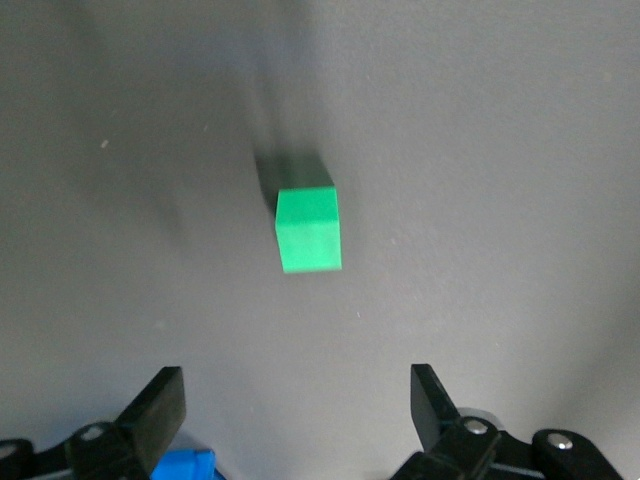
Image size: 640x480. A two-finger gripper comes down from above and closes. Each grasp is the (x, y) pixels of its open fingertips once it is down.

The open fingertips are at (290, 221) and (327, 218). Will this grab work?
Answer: No

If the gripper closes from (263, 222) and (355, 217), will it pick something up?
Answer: Yes

